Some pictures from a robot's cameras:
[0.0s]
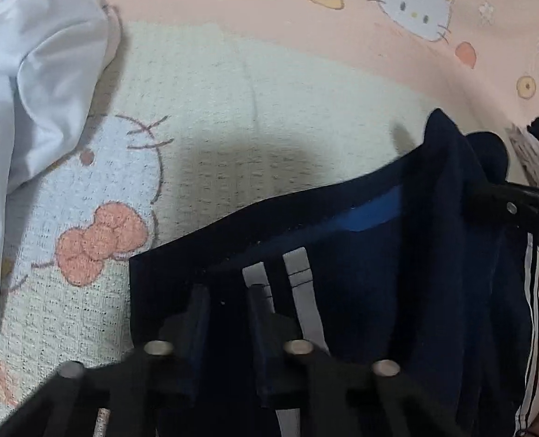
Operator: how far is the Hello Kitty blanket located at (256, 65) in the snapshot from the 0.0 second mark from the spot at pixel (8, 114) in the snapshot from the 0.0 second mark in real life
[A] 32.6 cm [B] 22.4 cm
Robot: B
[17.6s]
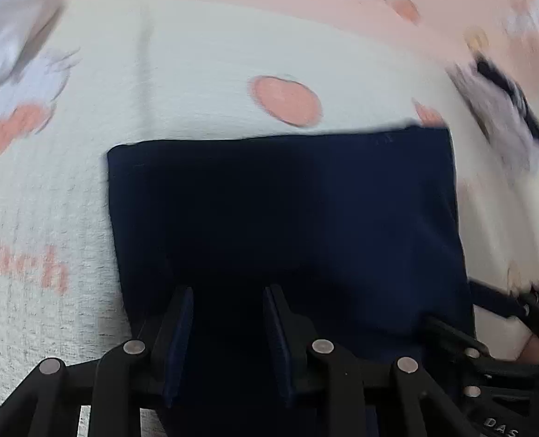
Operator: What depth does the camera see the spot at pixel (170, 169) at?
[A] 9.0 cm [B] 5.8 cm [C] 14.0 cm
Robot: C
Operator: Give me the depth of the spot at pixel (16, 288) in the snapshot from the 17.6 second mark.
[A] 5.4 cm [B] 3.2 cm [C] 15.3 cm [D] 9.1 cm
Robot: D
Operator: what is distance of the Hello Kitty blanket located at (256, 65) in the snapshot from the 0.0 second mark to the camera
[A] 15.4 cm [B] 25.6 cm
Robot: B
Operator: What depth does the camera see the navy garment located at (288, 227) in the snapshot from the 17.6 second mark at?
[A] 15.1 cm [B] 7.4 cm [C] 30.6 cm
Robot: A
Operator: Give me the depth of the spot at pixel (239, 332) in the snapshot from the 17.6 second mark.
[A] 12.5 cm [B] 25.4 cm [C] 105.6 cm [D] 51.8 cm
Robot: A
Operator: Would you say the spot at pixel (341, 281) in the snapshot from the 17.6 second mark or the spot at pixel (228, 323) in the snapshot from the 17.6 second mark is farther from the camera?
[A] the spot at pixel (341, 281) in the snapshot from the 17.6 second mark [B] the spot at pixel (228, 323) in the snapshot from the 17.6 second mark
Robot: A
